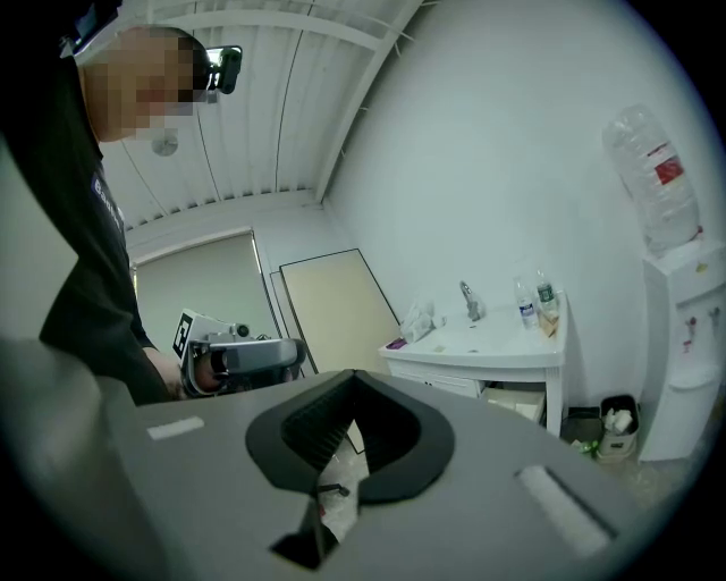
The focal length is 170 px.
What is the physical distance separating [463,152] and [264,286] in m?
2.089

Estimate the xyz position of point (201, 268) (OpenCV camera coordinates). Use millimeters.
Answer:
(-1880, -223, 1599)

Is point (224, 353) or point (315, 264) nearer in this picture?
point (224, 353)

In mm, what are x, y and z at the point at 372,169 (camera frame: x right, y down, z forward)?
(114, -1067, 1378)

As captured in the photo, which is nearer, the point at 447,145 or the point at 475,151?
the point at 475,151

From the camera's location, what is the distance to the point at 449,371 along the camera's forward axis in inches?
27.33

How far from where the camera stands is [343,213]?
78.34 inches

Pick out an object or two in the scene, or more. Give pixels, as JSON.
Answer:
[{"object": "open drawer", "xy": [516, 401]}]

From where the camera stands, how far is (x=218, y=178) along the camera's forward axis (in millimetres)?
1320

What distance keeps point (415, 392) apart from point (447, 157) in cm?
123.2

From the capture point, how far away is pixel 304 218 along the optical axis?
2.107 meters

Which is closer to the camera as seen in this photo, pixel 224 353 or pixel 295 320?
pixel 224 353

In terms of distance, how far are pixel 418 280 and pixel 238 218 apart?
84.02 inches

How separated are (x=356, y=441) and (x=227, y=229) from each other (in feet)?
8.333

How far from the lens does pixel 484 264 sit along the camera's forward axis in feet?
2.806

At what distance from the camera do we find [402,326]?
1.166 meters

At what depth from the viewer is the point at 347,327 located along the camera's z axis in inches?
58.53

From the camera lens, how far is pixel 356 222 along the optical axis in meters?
1.805
